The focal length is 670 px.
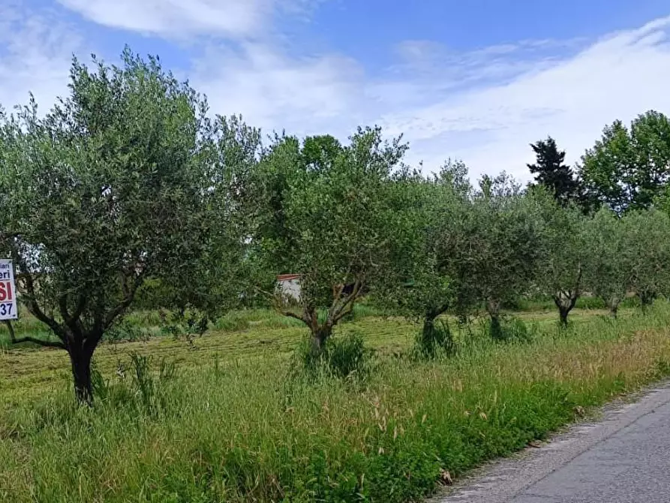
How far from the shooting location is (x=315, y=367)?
1141cm

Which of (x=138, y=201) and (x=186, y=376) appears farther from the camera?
(x=186, y=376)

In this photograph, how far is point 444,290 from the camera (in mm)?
14312

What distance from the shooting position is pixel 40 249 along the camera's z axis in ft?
25.9

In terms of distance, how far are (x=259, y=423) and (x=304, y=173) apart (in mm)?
7910

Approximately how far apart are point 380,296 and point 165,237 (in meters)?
6.36

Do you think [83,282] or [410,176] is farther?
[410,176]

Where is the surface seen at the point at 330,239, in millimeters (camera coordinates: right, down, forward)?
(-86, -222, 12758)

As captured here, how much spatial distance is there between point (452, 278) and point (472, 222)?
4.75 ft

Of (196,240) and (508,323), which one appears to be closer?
(196,240)

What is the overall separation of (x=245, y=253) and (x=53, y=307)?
315cm

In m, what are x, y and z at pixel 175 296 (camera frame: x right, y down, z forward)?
(-2.24, 0.64, 9.41)

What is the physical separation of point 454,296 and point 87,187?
10.5m

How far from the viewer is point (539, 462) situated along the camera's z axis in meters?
7.16

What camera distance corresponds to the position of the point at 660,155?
6319 cm

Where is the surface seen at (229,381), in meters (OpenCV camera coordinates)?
(-1.45, 1.79, 9.16)

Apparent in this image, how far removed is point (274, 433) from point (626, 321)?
1560 centimetres

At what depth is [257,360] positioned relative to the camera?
14.6m

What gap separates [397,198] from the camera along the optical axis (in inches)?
537

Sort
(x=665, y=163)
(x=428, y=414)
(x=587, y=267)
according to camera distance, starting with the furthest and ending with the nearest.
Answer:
1. (x=665, y=163)
2. (x=587, y=267)
3. (x=428, y=414)

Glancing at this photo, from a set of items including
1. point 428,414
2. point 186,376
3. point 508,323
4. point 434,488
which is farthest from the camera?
point 508,323

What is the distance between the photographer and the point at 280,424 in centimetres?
669

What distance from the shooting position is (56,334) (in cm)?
954
